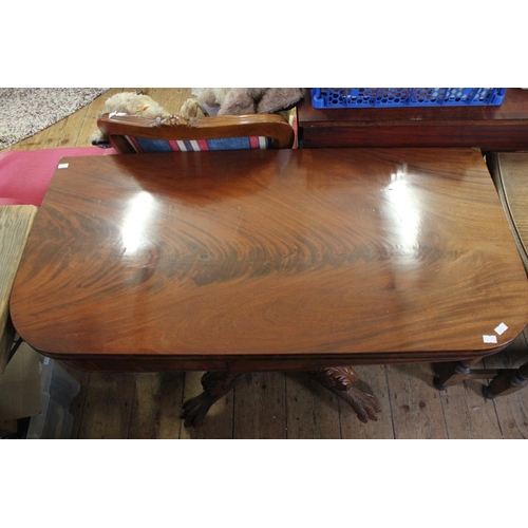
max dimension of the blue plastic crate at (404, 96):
0.56 meters
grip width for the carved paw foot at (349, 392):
0.10 meters
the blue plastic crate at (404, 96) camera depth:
1.72 meters
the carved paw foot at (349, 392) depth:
1.99 meters
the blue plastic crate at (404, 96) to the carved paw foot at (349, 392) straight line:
0.96 meters
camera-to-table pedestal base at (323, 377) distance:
1.91 meters
